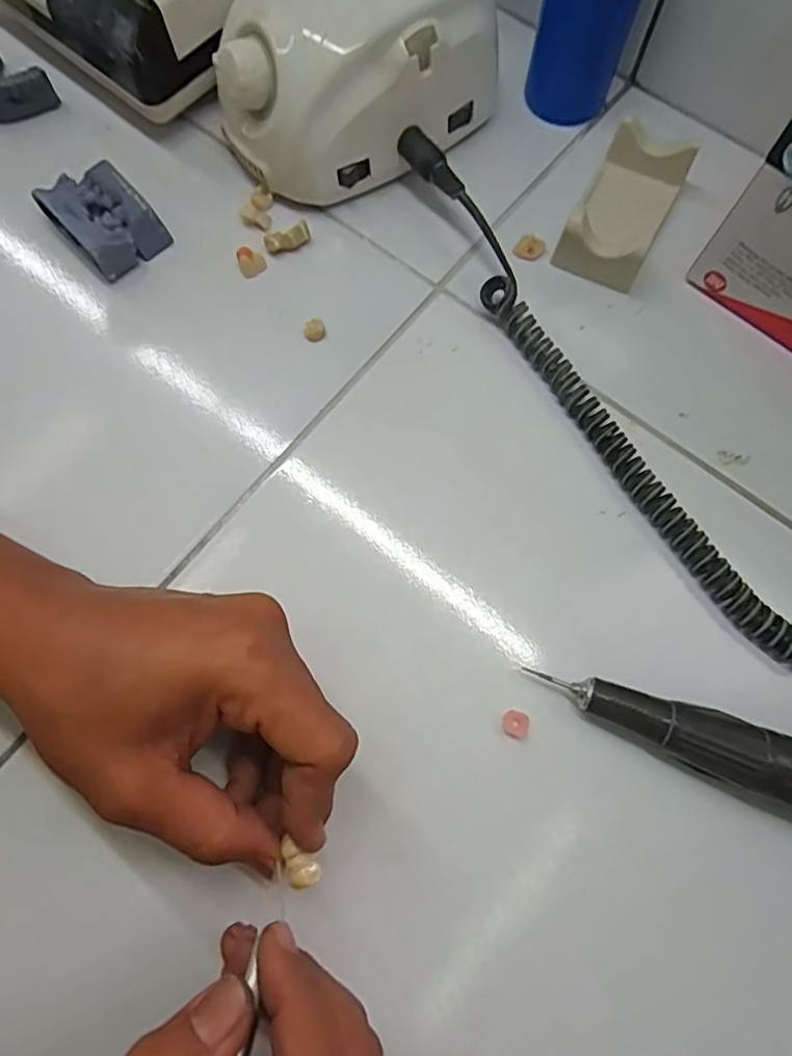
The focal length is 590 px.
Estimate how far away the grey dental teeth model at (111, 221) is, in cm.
32.3
